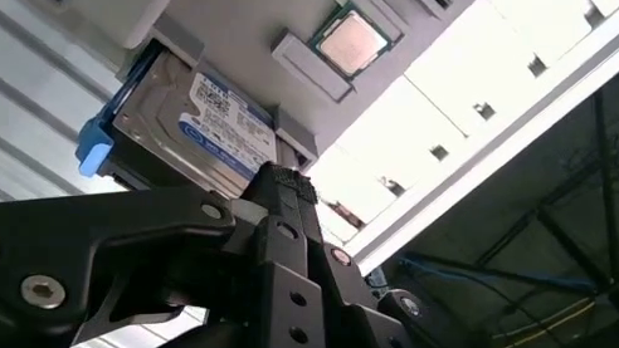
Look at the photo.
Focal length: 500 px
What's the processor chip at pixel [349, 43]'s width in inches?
Approximately 1.3 inches

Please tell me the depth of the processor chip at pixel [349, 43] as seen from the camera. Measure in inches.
Approximately 11.8 inches

